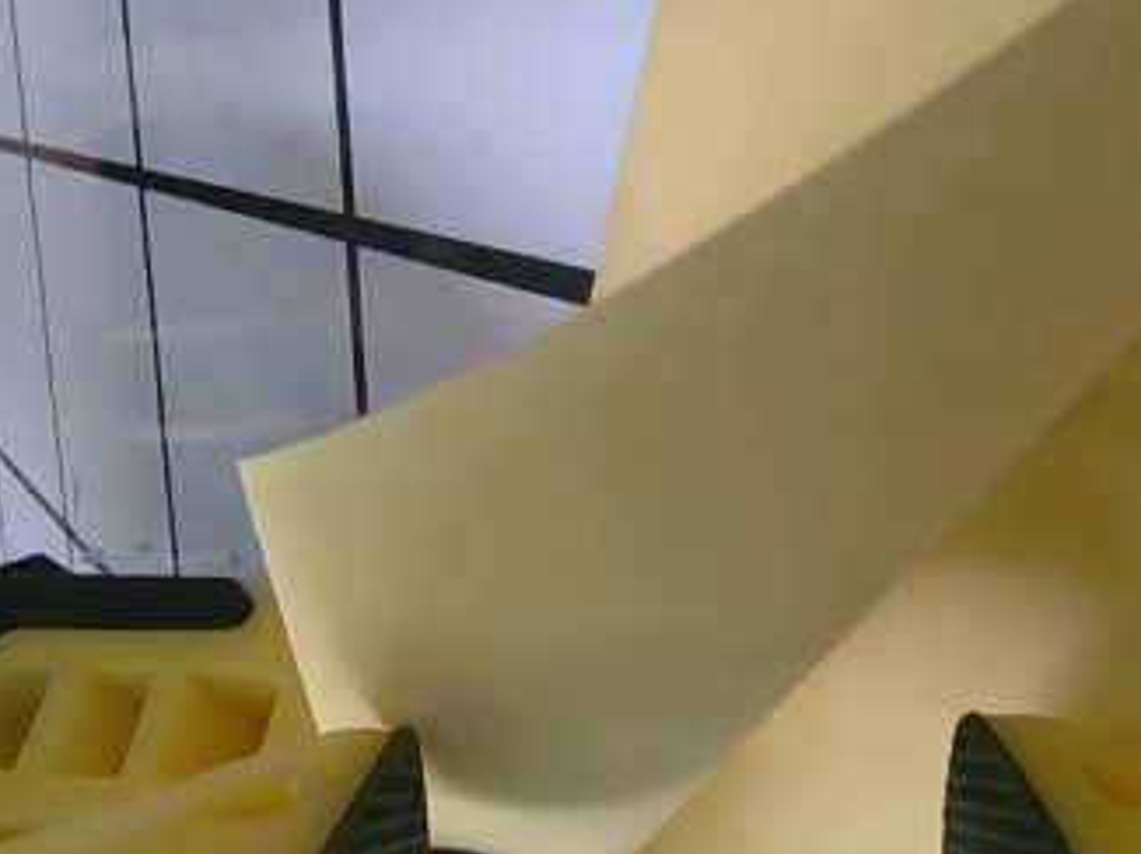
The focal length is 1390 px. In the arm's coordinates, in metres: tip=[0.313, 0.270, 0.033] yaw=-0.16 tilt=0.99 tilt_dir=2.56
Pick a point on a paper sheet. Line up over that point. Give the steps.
Paper sheet: pixel (572, 565)
Where the gripper would land: (710, 787)
Gap right in the image ≈ -0.001 m
Gap up in the image ≈ 0.018 m
Image right, in the arm's axes = (cos(yaw), sin(yaw)) = (cos(-0.16), sin(-0.16)) = (0.987, -0.159)
Image up, in the arm's axes = (-sin(yaw), cos(yaw)) = (0.159, 0.987)
Move = gap right × image right + gap up × image up = -0.001 × (0.987, -0.159) + 0.018 × (0.159, 0.987) = (0.002, 0.018) m
Goal = tip + move = (0.313, 0.270) + (0.002, 0.018) = (0.315, 0.288) m
Length of the move = √(0.002² + 0.018²) = 0.018 m
Lined up already (within 0.02 m)? 0.018 < 0.02, so yes
